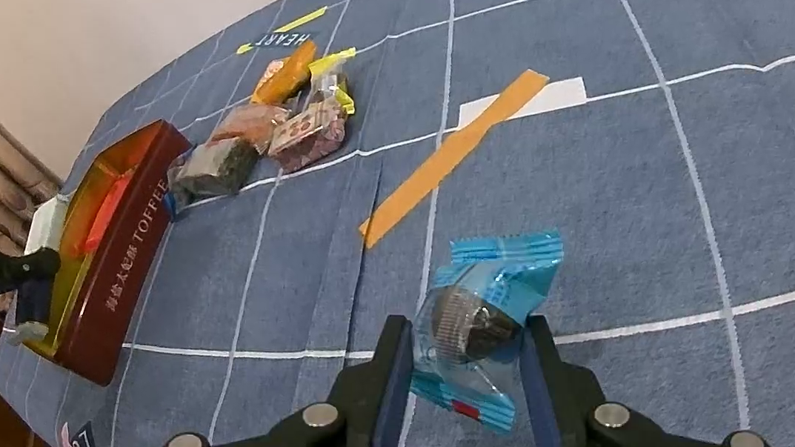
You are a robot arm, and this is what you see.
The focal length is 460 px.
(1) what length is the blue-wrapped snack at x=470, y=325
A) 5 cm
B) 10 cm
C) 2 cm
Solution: A) 5 cm
